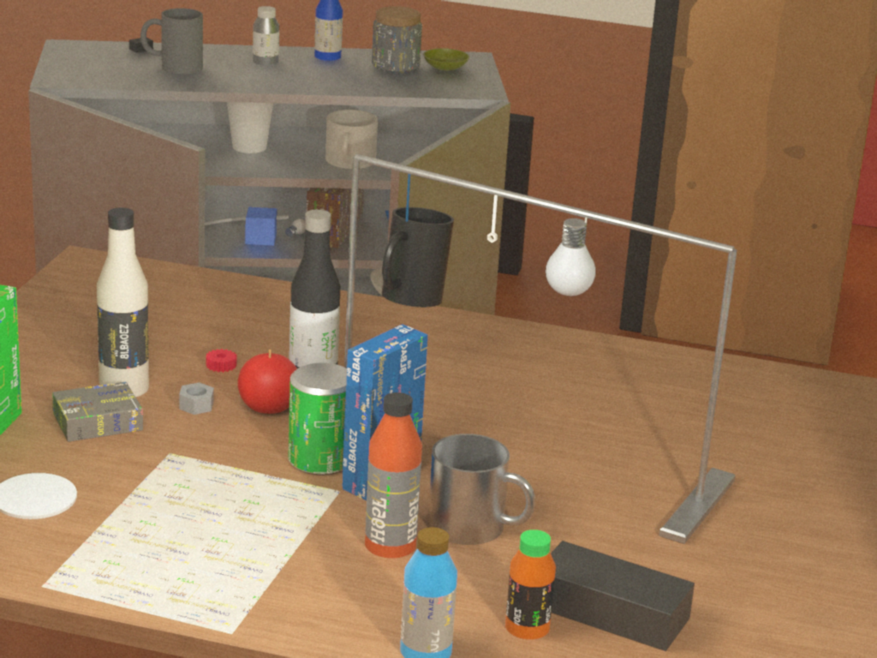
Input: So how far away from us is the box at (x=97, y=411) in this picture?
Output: 218 cm
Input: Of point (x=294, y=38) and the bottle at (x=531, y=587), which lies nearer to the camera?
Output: the bottle at (x=531, y=587)
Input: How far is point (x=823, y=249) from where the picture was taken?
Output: 397 cm
